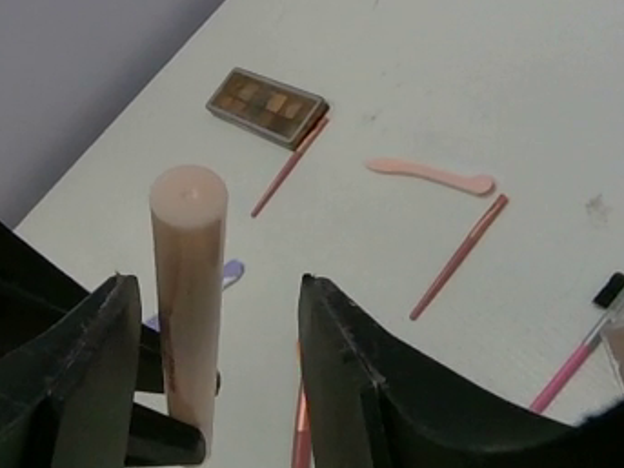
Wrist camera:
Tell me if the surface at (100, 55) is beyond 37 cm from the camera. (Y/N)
Y
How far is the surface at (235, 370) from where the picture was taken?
approx. 53.5 cm
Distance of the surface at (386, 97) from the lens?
approx. 59.2 cm
